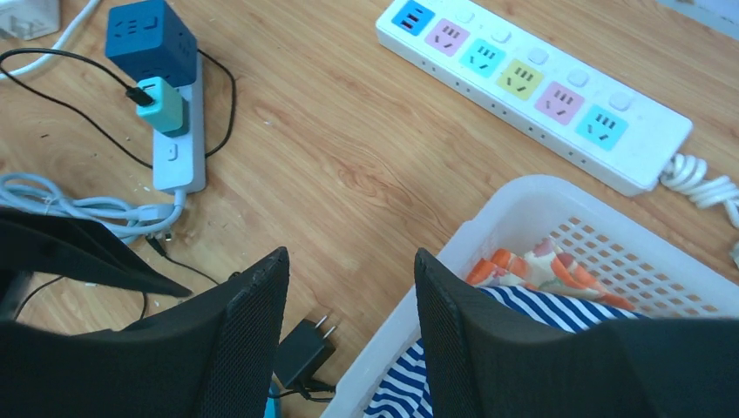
Question: If one arm comes in from the left edge of the photo and another from the right, which arm is farther from the white socket strip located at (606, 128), left or right? Format: JSON
Answer: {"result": "left"}

Question: Would moving the blue cube socket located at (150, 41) a bit to the right, as the camera sees it, bring it sideways closer to the white socket strip? Format: JSON
Answer: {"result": "yes"}

Question: Seen from the camera, would moving rightward make the gripper's sideways miss of the teal plug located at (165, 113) worse? Format: JSON
Answer: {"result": "yes"}

